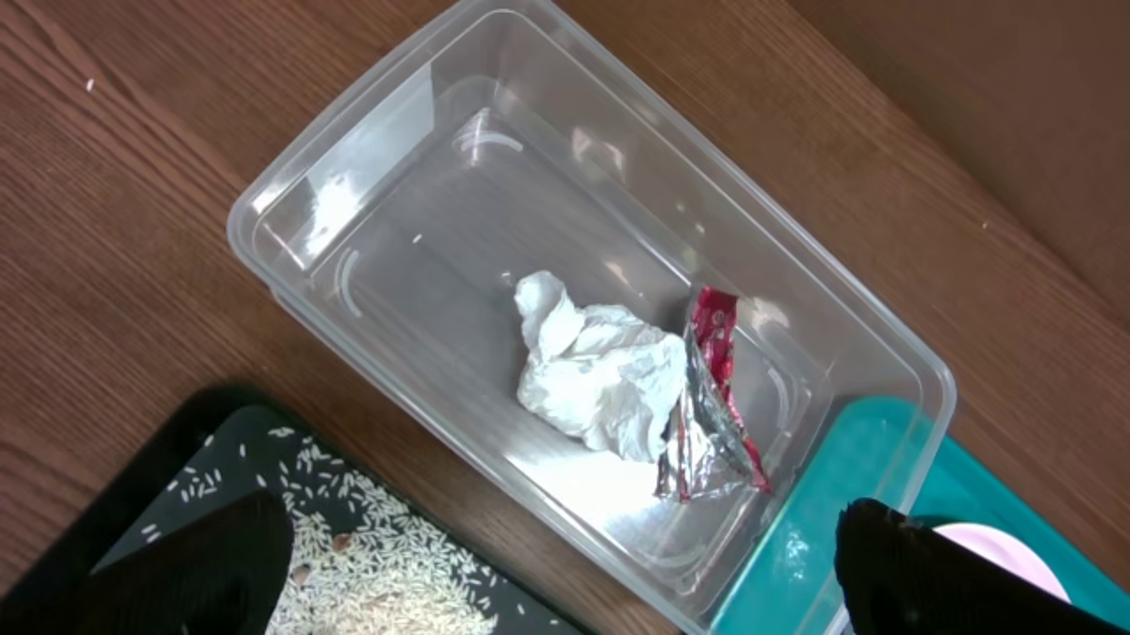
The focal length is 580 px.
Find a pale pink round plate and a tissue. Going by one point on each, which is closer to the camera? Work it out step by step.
Pale pink round plate: at (986, 540), depth ≈ 38.4 cm
Tissue: at (606, 362), depth ≈ 31.6 cm
Comparison: 31.6 < 38.4
Closer to the camera: tissue
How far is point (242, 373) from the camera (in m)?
0.309
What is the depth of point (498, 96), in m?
0.355
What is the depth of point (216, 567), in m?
0.075
